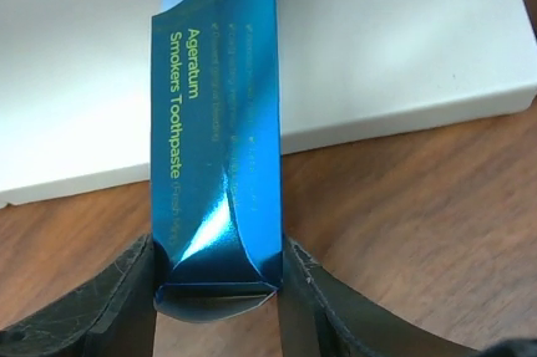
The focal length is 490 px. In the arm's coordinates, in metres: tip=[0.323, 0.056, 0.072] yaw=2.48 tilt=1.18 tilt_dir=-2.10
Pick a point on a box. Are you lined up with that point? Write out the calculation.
Box: pixel (217, 200)
Spot straight below the gripper: (218, 248)
Gap right in the picture ≈ 0.005 m
Gap up in the picture ≈ 0.010 m
Picture right, in the arm's axes = (cos(yaw), sin(yaw)) = (cos(2.48), sin(2.48)) = (-0.789, 0.614)
Picture up, in the arm's axes = (-sin(yaw), cos(yaw)) = (-0.614, -0.789)
Move = gap right × picture right + gap up × picture up = 0.005 × (-0.789, 0.614) + 0.010 × (-0.614, -0.789) = (-0.010, -0.005) m
Goal = tip + move = (0.323, 0.056) + (-0.010, -0.005) = (0.313, 0.051) m
Length of the move = √((-0.010)² + (-0.005)²) = 0.011 m
Lined up (within 0.02 m)? 0.011 < 0.02, so yes
